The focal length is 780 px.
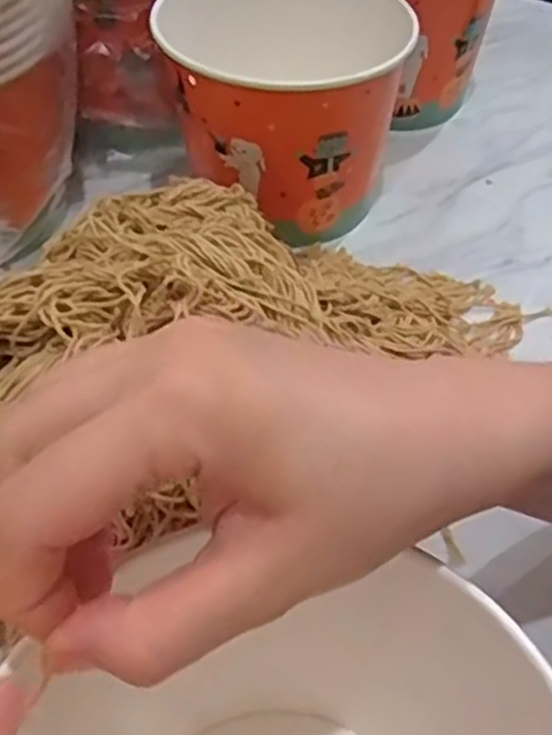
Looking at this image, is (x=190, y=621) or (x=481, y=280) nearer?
(x=190, y=621)

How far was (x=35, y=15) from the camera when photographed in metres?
0.40

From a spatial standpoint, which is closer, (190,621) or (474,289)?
(190,621)

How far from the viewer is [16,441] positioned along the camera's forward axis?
8.13 inches

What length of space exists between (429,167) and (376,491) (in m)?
0.44

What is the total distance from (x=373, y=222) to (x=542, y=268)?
0.396 ft

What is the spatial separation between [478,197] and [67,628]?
456 millimetres

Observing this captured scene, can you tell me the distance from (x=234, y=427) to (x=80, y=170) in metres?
0.44

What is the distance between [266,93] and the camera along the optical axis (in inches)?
16.69

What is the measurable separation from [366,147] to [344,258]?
72 mm

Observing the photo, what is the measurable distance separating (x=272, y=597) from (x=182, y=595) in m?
0.02

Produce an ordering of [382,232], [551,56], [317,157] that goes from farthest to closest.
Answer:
[551,56]
[382,232]
[317,157]

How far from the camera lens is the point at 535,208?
0.55 metres

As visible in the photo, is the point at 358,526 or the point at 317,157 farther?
the point at 317,157

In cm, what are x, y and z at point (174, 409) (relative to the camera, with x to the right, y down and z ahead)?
(-2.3, 0.9, 18.1)

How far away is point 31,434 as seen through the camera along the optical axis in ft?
0.68

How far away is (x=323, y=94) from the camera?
16.67 inches

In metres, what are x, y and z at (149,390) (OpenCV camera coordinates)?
(-0.029, 0.005, 0.183)

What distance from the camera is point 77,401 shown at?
20.3 centimetres

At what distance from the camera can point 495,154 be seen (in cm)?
59.6

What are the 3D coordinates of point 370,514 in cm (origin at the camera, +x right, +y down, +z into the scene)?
(2.4, 3.6, 19.9)

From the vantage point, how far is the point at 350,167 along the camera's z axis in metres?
0.48

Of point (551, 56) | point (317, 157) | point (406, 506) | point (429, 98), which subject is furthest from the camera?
point (551, 56)
